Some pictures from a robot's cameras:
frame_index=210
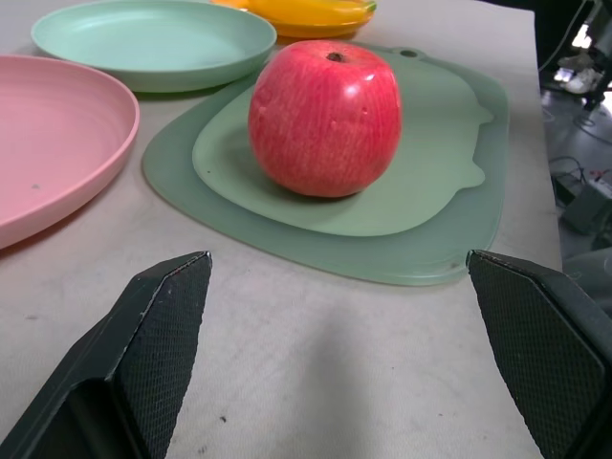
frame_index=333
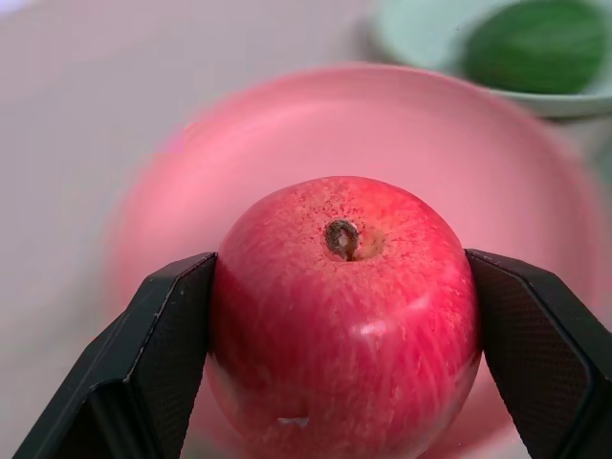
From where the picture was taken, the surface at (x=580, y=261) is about 14.4 centimetres away.
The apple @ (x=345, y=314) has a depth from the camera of 7.1 centimetres.
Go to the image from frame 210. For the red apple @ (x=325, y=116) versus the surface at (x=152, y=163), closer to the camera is the red apple @ (x=325, y=116).
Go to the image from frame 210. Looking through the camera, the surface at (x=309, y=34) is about 38.8 centimetres away.
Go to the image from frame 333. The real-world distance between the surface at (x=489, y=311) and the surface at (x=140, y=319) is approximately 7.4 centimetres.
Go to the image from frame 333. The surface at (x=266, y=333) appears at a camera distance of 7.4 centimetres.
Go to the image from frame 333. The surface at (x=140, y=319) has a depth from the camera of 6.6 centimetres.
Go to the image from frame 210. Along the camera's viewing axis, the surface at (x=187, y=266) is 8.8 centimetres out.
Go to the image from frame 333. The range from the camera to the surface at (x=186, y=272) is 8.2 centimetres.
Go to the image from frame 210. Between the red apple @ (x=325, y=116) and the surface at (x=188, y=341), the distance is 11.0 centimetres.
